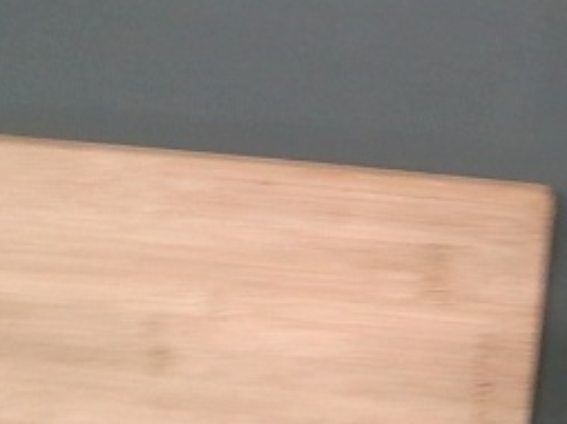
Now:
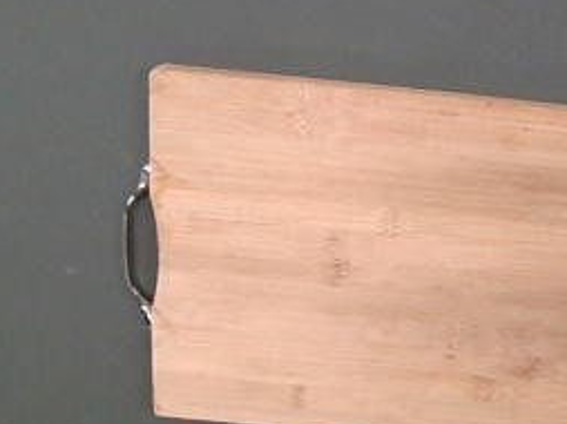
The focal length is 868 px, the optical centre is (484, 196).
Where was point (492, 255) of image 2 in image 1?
[329, 341]
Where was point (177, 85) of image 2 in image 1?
out of view
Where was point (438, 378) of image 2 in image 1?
out of view
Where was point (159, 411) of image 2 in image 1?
out of view
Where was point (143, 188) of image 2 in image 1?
out of view
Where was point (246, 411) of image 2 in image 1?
out of view
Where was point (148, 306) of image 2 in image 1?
out of view
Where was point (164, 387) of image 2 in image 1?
out of view
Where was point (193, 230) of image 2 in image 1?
out of view
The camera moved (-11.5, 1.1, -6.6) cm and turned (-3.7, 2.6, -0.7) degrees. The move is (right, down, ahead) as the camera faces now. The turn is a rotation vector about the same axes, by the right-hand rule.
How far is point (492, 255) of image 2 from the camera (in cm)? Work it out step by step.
Match in image 1: (329, 341)
Lens distortion: small
Without the rotation = (329, 341) rotated by (3.7, -2.6, 0.7) degrees = (288, 283)
Parallax in x = 288 - 492 = -204 px
Pixels from centre = 288 - 484 = -196 px
Depth = (focal length · move right - pixels from centre · move ahead) / parallax = (868 · (-11.5) - (-196) · (-6.6)) / (-204) = (-9982 - 1293.6) / (-204) = -11275.6 / (-204) = 55.3 cm
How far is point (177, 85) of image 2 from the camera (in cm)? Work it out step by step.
Match in image 1: out of view, so can't triangulate
Depth by eye ≈ 52.1 cm
